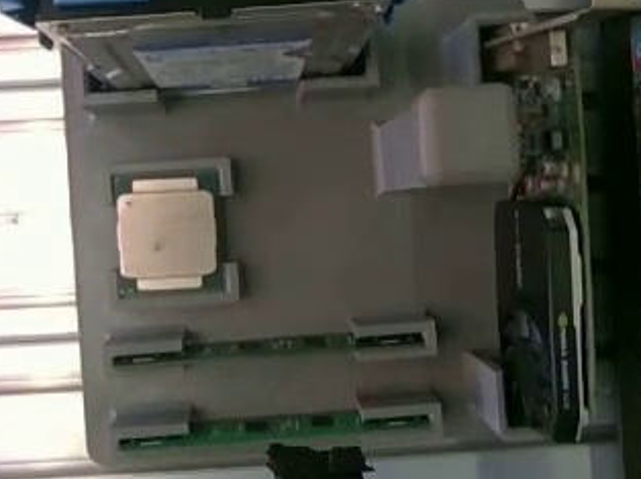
Prompt: Looking at this photo, what's the depth of point 343,288? [millimetres]
Response: 373

Prompt: From where this photo was taken, how far away is the RAM sticks @ 270,424? [millimetres]
Response: 366

Prompt: I want to know how far the CPU is from the camera. [millimetres]
Response: 354

Prompt: camera to point 335,435 distance pls
[millimetres]
Response: 362

